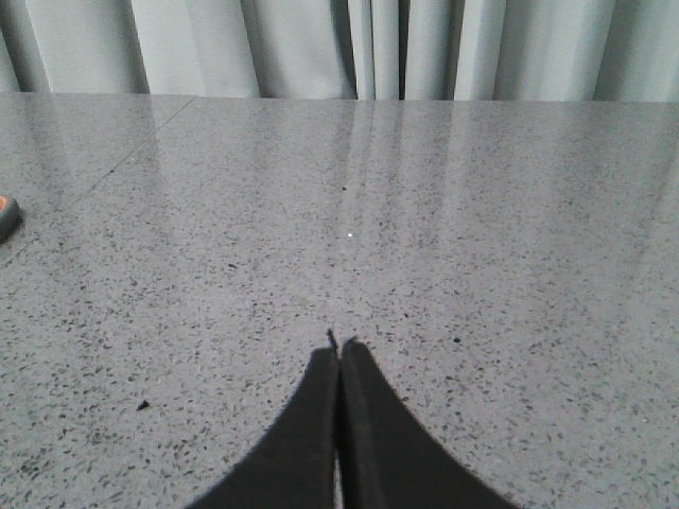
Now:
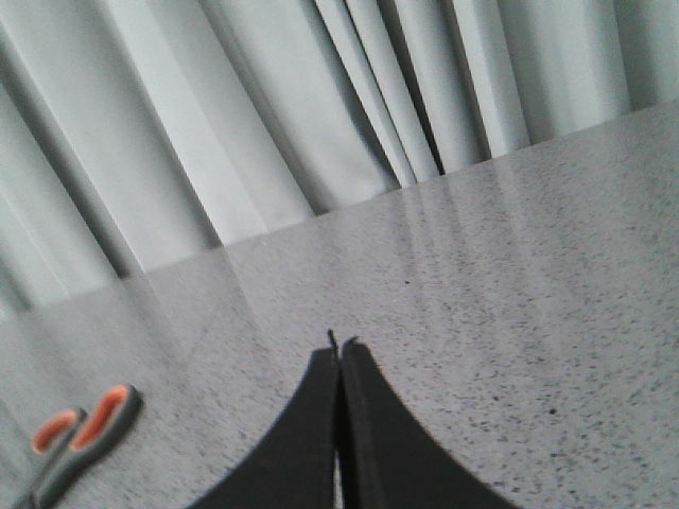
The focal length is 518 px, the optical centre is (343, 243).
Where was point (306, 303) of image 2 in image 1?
[232, 177]
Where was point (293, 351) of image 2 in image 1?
[208, 219]
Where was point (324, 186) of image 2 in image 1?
[279, 69]
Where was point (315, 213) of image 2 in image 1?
[262, 95]
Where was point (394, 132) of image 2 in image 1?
[370, 37]
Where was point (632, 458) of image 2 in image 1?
[521, 397]
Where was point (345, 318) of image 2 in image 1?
[271, 204]
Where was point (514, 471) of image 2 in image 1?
[408, 381]
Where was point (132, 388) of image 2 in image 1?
[13, 203]
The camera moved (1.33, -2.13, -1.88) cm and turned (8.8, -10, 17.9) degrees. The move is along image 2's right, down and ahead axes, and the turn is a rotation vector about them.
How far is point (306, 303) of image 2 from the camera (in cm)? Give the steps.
Same point in image 1: (232, 177)
Lens distortion: small
Corrected for the turn = (232, 177) rotated by (-8.8, 10, -17.9) degrees = (321, 279)
Parallax in y = 279 - 303 = -24 px
Pixels from centre = 279 - 243 = 36 px
Depth = (focal length × move down - pixels from centre × move ahead) / parallax = (518 × (-2.13) - 36 × (-1.88)) / (-24) = (-1103.34 - (-67.68)) / (-24) = -1035.66 / (-24) = 43.2 cm
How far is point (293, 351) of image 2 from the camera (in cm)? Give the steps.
Same point in image 1: (208, 219)
Lens distortion: small
Corrected for the turn = (208, 219) rotated by (-8.8, 10, -17.9) degrees = (311, 325)
Parallax in y = 325 - 351 = -26 px
Pixels from centre = 325 - 243 = 82 px
Depth = (focal length × move down - pixels from centre × move ahead) / parallax = (518 × (-2.13) - 82 × (-1.88)) / (-26) = (-1103.34 - (-154.16)) / (-26) = -949.18 / (-26) = 36.5 cm
